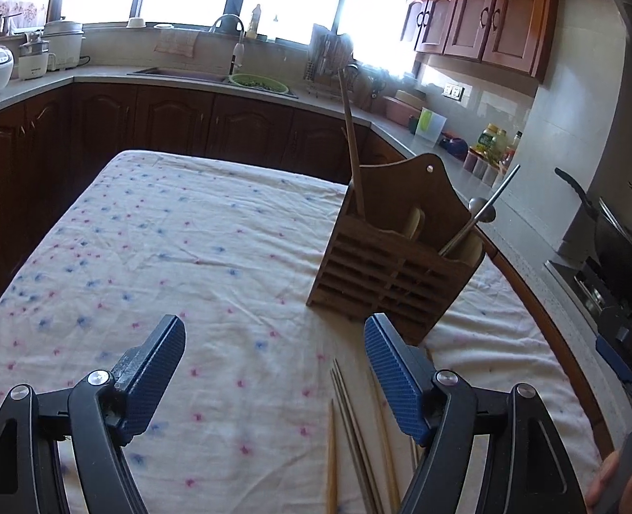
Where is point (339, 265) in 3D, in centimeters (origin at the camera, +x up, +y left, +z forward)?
(-0.8, -2.2, 28.8)

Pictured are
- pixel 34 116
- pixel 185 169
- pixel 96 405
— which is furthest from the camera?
pixel 34 116

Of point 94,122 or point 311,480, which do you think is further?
point 94,122

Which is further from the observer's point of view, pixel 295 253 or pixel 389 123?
pixel 389 123

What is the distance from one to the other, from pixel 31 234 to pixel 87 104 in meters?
0.628

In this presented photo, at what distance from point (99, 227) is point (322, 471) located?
0.350 metres

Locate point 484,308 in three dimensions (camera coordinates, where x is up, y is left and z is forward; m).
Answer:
(-0.083, -0.270, 0.422)

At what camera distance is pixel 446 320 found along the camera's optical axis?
37.0 cm

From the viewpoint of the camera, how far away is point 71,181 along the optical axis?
1.097 meters

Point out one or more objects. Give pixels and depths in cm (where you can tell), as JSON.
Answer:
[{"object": "wooden chopstick", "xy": [352, 147]}, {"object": "wooden slatted utensil holder", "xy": [389, 268], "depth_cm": 27.4}, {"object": "sink", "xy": [208, 77]}, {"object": "flowered tablecloth", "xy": [169, 260], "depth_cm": 29.8}, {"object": "metal rod", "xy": [477, 217], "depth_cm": 27.9}, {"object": "stove", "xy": [587, 294]}]

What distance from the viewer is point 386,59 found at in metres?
1.663

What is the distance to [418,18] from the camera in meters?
1.242

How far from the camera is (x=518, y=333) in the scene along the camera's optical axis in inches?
15.61

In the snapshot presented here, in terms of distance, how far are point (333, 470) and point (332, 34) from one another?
170.8cm

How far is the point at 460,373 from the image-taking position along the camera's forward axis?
30.2 cm

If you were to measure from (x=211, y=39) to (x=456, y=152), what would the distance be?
4.684 ft

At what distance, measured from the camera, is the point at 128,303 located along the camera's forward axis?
0.236 m

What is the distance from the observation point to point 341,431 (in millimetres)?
214
